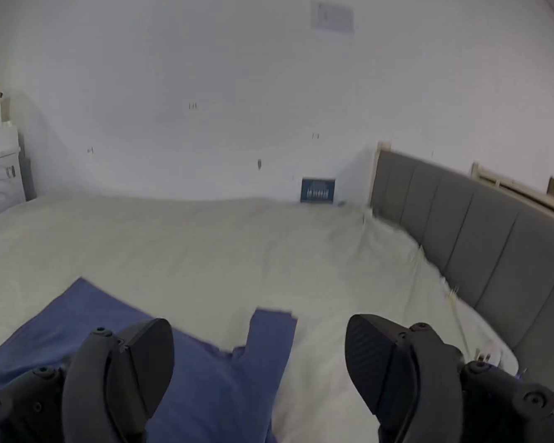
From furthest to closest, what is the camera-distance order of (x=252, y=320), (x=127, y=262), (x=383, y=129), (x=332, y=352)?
(x=383, y=129), (x=127, y=262), (x=252, y=320), (x=332, y=352)

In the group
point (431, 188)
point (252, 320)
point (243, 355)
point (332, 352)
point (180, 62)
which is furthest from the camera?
point (180, 62)

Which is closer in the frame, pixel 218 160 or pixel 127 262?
pixel 127 262

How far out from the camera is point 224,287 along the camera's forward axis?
55.1 centimetres

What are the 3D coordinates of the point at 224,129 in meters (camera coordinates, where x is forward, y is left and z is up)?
(1.075, 0.255, 0.446)

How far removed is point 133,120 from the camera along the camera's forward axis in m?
1.00

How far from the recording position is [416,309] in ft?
1.59

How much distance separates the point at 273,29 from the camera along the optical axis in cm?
88.8

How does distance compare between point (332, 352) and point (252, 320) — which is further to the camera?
point (252, 320)

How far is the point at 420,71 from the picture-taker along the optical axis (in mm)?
995

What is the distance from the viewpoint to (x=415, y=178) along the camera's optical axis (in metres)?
0.78

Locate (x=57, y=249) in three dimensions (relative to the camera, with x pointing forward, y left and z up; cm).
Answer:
(55.8, 73.0, -10.3)

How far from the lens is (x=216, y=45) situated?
2.948 feet

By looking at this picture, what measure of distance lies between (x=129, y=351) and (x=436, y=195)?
2.724 ft

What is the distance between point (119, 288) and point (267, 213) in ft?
2.17

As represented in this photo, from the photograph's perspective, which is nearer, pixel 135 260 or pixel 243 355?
pixel 243 355

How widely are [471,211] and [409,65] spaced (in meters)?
0.97

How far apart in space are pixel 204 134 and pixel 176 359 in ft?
3.30

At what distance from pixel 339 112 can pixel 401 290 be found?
900mm

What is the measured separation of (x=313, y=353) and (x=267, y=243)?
16.15 inches

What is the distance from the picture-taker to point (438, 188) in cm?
64.8

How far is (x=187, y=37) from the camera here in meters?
0.86

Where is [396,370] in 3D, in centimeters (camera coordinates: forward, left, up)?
(6.8, -4.4, -5.4)
